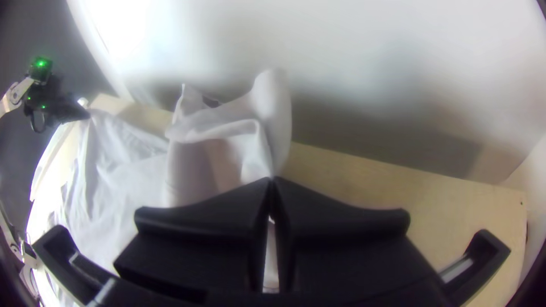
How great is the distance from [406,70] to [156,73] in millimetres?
819

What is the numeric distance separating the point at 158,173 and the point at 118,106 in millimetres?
339

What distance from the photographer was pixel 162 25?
1.440 feet

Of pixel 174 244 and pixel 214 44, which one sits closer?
pixel 174 244

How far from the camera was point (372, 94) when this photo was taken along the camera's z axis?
1.150ft

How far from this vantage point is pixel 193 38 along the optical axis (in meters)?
0.440

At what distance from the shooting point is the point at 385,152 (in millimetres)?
453

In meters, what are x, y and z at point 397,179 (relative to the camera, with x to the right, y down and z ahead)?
(0.127, 0.051, 0.166)

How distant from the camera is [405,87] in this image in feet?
0.985

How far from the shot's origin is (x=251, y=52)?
404mm

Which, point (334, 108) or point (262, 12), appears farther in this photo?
point (334, 108)

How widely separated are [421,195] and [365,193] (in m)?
0.063

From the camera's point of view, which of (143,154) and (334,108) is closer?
(143,154)

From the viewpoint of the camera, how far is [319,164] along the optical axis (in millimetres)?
198

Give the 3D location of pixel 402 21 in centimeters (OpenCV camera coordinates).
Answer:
(19.9, -16.7, 21.6)

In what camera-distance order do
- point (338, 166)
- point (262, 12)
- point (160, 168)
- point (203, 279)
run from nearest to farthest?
point (203, 279) < point (338, 166) < point (160, 168) < point (262, 12)

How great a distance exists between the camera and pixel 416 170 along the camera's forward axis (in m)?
0.166

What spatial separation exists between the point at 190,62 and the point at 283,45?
12.43 inches

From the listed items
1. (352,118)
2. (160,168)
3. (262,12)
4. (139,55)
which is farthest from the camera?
(139,55)

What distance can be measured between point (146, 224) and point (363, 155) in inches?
21.46

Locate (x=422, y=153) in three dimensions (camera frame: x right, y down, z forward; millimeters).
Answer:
(381, 60, 389)

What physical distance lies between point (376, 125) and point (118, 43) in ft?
3.507

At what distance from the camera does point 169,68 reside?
23.49 inches
